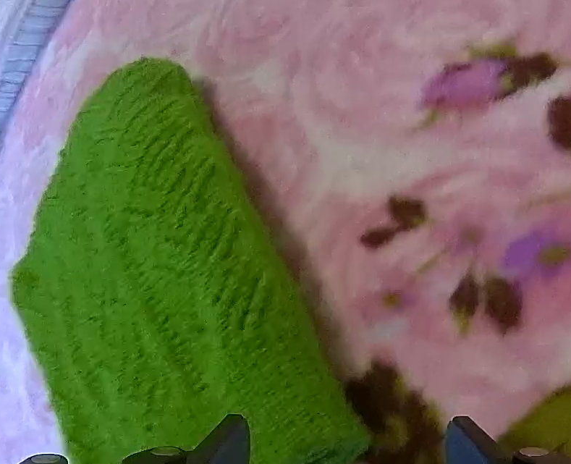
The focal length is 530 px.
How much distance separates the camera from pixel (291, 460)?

about 18 centimetres

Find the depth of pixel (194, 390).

about 22 centimetres

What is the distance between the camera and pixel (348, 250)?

about 23 centimetres

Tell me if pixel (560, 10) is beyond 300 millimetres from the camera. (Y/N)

N

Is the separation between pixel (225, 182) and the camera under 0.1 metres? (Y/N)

N

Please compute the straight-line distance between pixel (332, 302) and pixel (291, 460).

about 8 centimetres

